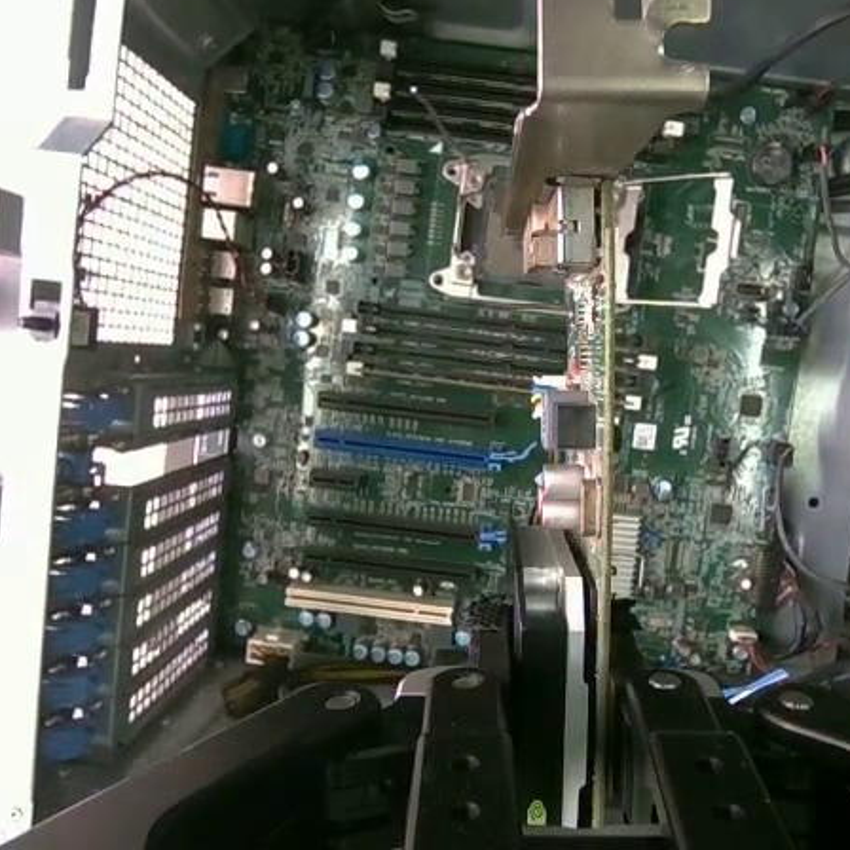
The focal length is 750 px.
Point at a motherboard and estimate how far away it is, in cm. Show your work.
Location: (405, 346)
Edge pixels: (220, 337), (790, 399)
Size in pixels = √((790 − 220)² + (399 − 337)²) = 573 px
Physical size ≈ 29.6 cm
Depth = focal length × physical size / size in pixels = 750 × 29.6 / 573 = 38.7 cm
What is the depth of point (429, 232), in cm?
38.2
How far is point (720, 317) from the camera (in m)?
0.39
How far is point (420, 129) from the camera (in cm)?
37.8
